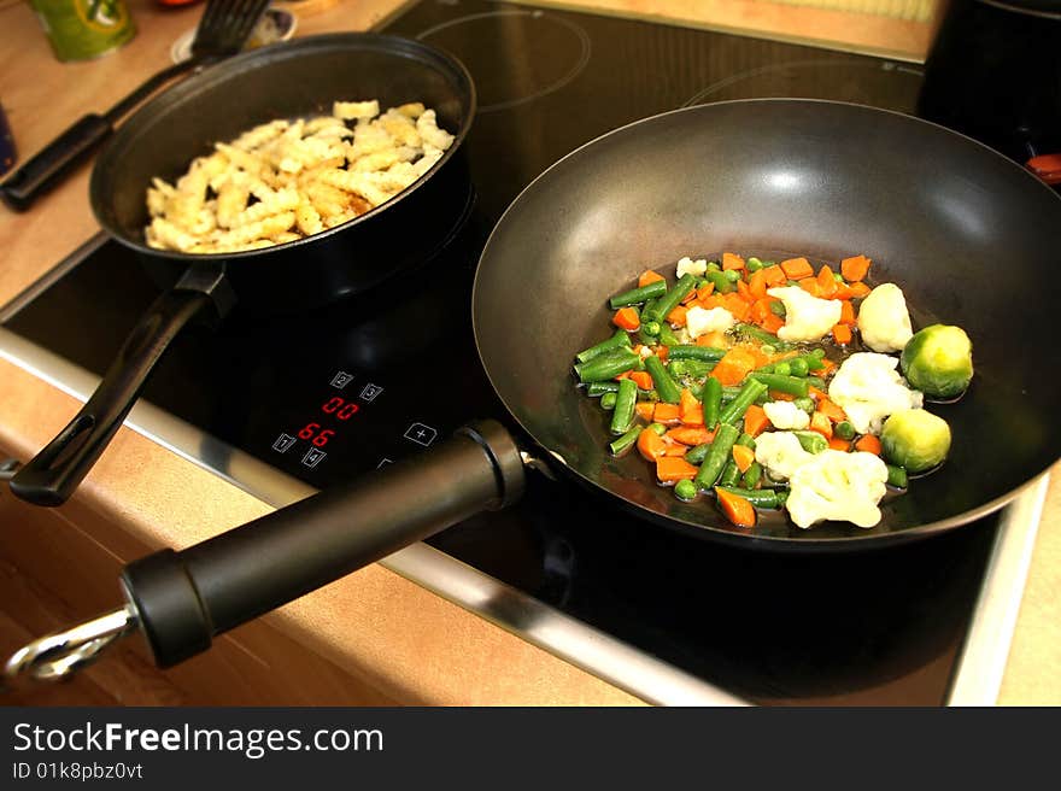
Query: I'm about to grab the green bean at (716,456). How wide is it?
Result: 0.4 inches
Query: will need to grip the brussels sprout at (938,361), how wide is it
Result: 1.3 inches
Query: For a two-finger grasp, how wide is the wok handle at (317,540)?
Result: 1.2 inches
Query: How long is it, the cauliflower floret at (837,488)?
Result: 1.8 inches
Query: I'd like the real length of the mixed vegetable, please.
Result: 7.4 inches
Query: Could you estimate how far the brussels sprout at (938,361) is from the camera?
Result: 22.9 inches
